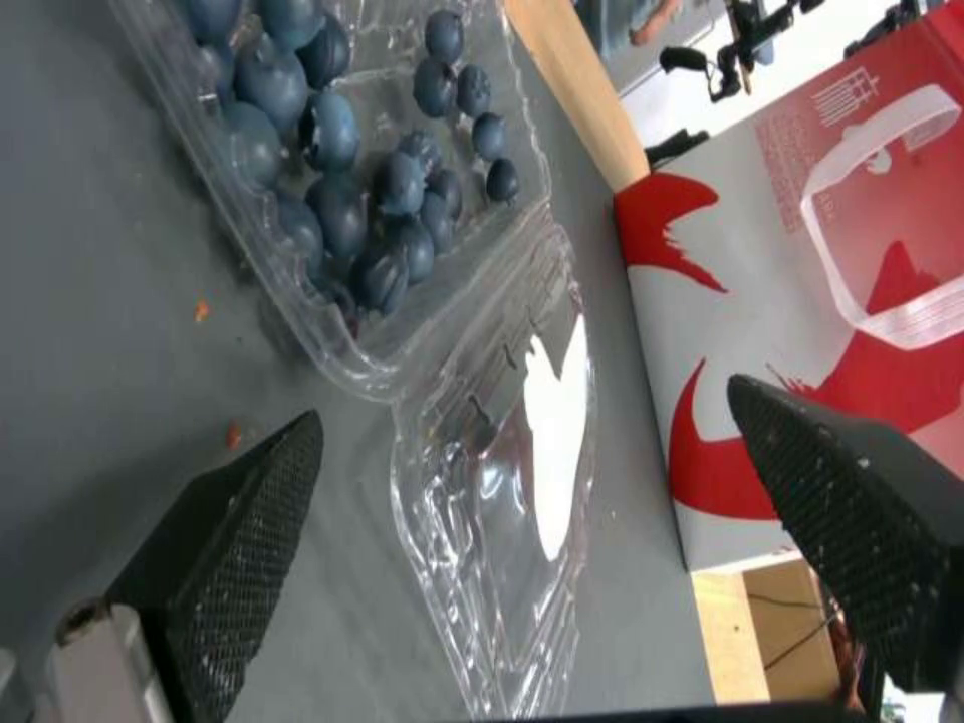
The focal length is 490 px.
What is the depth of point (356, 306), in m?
0.16
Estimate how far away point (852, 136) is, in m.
0.35
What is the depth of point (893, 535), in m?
0.07
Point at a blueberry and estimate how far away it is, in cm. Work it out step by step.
Location: (329, 137)
Opposite edges: (299, 131), (358, 131)
Span in pixels = 358 - 299 = 59 px
Actual span ≈ 1.8 cm
Distance from the camera = focal length * actual span / span in pixels = 490 * 1.8 / 59 = 14.9 cm
